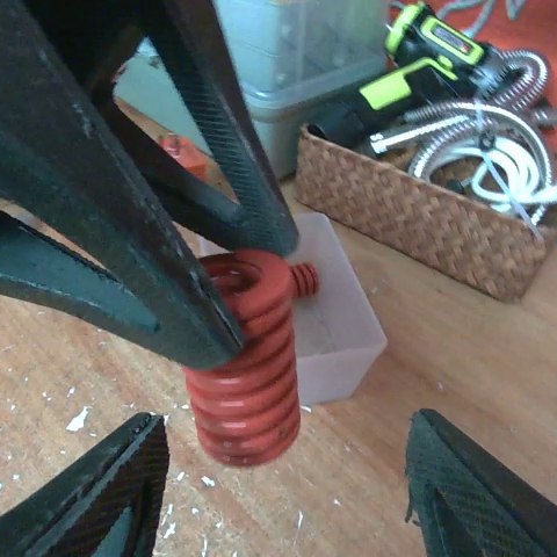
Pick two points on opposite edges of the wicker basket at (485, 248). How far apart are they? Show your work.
Actual span ≈ 25.4 cm
Opposite edges: (296, 190), (552, 247)
Apparent span = √((552 - 296)² + (247 - 190)²) = 262 px
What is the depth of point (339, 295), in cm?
35.8
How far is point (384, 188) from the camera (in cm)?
42.6
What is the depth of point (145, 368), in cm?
34.4
